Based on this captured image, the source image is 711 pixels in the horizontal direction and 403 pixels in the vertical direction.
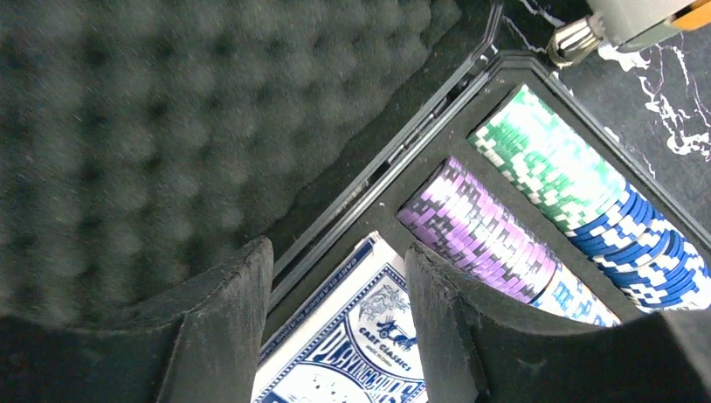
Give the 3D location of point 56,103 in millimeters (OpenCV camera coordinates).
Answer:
(-94, -31, 114)

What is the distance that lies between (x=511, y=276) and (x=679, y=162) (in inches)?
7.32

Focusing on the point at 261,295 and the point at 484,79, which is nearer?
the point at 261,295

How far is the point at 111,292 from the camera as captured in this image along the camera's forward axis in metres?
0.147

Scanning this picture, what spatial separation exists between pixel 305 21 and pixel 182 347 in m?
0.131

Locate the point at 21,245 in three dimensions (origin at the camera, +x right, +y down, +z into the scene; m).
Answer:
(-0.114, 0.015, 0.124)

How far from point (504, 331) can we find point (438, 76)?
146 mm

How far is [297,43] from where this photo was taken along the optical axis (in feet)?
0.500

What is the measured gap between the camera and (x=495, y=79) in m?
0.187

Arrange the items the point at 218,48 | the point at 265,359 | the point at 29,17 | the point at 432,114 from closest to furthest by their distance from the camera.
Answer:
the point at 29,17 → the point at 218,48 → the point at 265,359 → the point at 432,114

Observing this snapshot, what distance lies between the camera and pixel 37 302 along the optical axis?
0.440 ft

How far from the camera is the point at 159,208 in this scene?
0.146 meters

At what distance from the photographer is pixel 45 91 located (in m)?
0.111

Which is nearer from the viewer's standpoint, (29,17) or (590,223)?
(29,17)

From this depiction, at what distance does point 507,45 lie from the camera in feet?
0.804

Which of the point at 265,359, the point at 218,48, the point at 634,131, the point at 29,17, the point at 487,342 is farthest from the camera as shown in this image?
the point at 634,131

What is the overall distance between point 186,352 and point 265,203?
0.106 meters

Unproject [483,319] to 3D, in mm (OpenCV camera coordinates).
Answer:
(24, 22, 72)

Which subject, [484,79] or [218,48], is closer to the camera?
[218,48]

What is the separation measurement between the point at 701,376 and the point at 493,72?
0.178 meters

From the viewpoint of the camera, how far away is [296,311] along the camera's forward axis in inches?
6.63

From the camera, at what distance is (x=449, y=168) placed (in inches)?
6.53

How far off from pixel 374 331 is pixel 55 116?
0.140 metres
